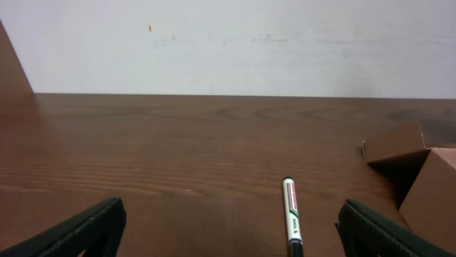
How far is it, along the gripper's heading, from the fingertips to the box at (400,148)?

18.6 cm

Which direction, left or right, aligns the end effector with the box at (400,148)?

right

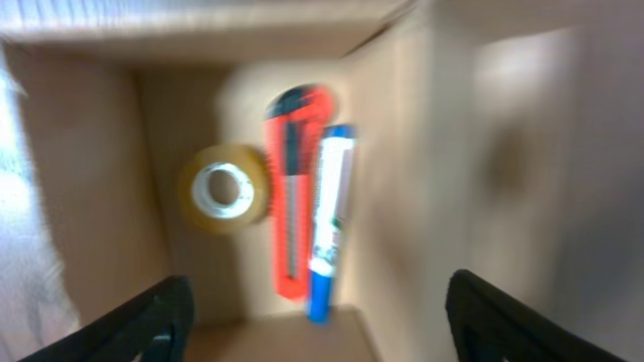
How far is it, along the gripper's heading, from the fingertips to the yellow tape roll at (235,160)?

13.6 cm

Which direction, left or right, aligns the end effector with the yellow tape roll at (235,160)?

left

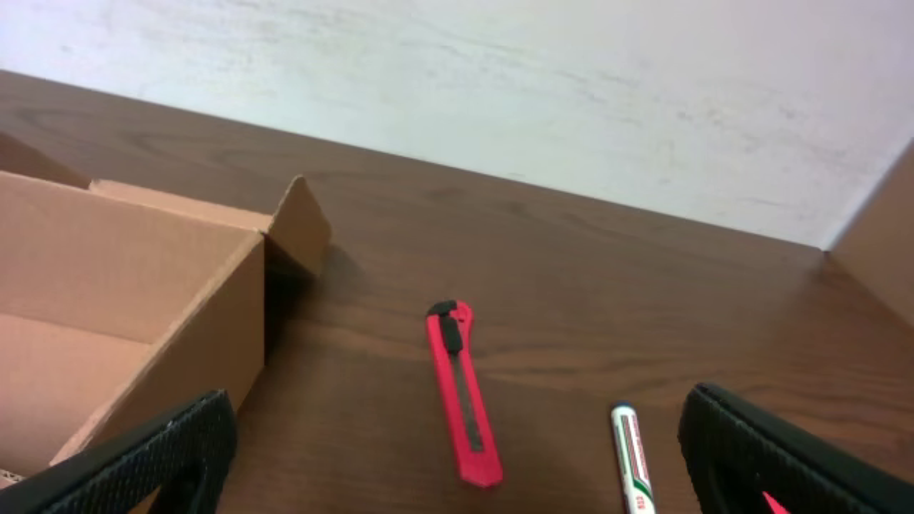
How far is it, along the gripper's heading, from the fingertips to the box at (134,263)?

15.5 cm

Which direction, left or right, aligns the end effector with the box at (134,263)?

left

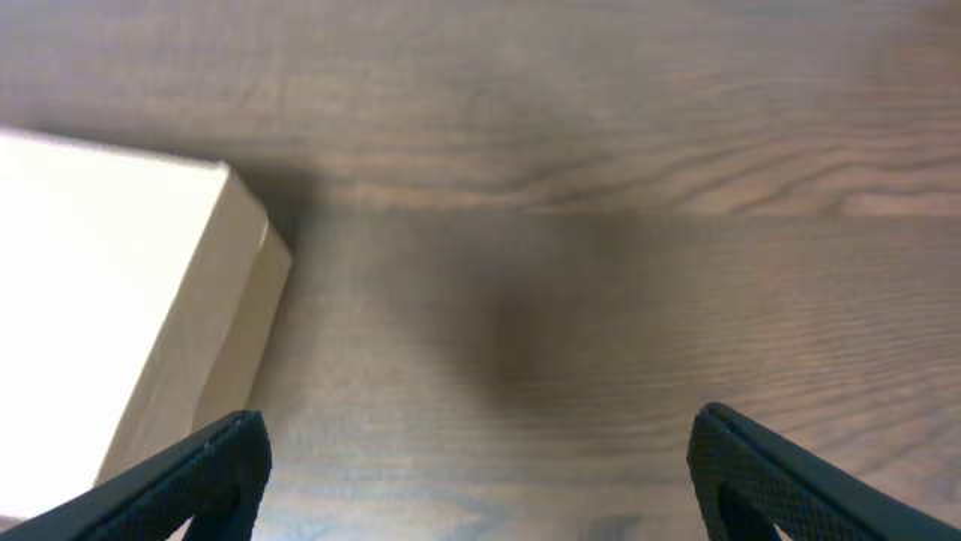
How far is it, along the gripper's heading, from the fingertips to the box at (144,268)?

9.6 cm

Which direction, left or right, aligns the end effector with the box at (144,268)?

left

